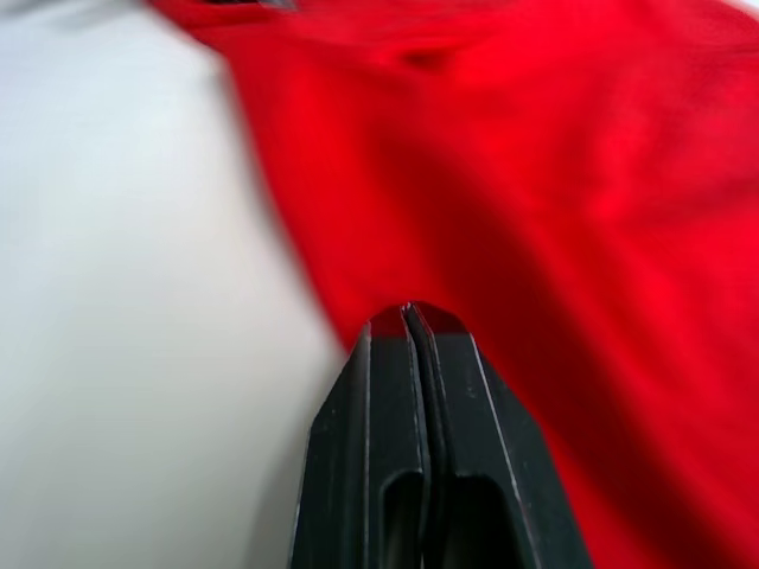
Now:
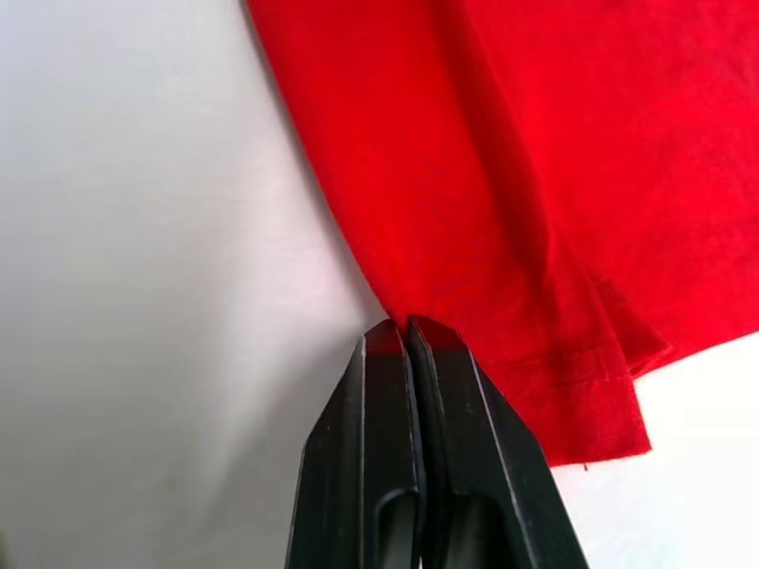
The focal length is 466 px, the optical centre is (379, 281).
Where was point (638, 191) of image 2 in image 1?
out of view
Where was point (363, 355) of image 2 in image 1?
on the gripper
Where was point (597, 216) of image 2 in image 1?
out of view
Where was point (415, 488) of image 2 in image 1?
on the gripper
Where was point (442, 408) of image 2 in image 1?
on the gripper
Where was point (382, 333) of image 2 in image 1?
on the gripper
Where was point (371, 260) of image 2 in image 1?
moved
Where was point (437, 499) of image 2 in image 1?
on the gripper
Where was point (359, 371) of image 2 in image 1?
on the gripper
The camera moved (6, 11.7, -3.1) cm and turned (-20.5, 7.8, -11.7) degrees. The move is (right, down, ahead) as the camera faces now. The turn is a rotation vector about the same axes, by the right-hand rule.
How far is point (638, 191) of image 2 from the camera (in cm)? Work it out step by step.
Match in image 1: out of view, so can't triangulate
Depth by eye ≈ 12.5 cm
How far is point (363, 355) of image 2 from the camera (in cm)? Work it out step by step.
Match in image 1: it moves with the camera, so can't triangulate
Depth by eye ≈ 7.6 cm
